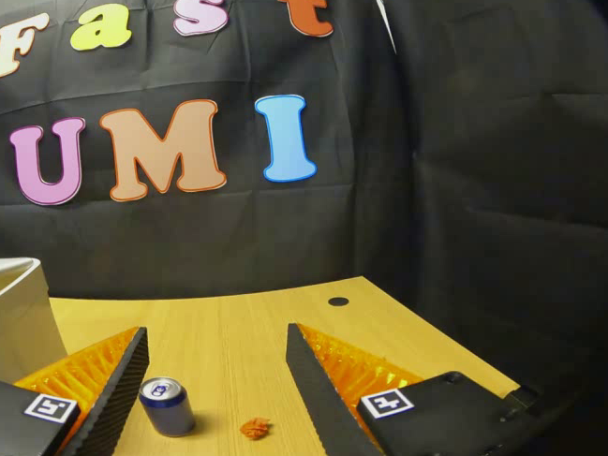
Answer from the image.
Straight-line distance, the surface at [232, 208] to the surface at [7, 189]: thirty-four inches.
The camera sees the surface at [159, 130] at a depth of thirty-six inches.
The distance separating the surface at [106, 9] and the surface at [259, 108] is roughly thirty-three inches.
By my estimate, the surface at [232, 208] is forty-one inches from the camera.
The surface at [315, 143] and the surface at [260, 235] are seventeen inches apart.
